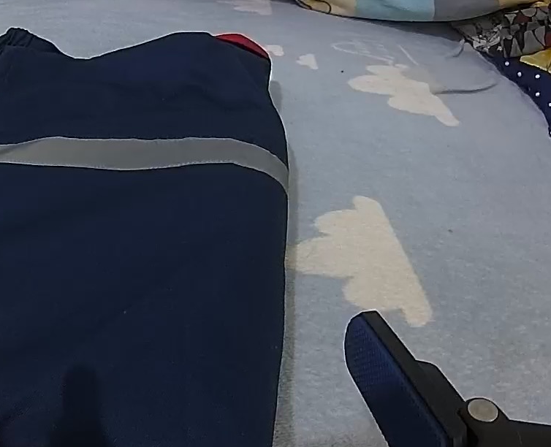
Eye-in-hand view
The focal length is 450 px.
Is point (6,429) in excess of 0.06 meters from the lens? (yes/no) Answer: Yes.
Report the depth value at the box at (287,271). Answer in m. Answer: No box visible.
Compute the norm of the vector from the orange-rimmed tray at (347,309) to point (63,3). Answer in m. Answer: Not found.
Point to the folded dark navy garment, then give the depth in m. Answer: (77,237), 0.189 meters
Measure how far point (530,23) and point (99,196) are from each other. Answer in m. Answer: 0.683 meters.
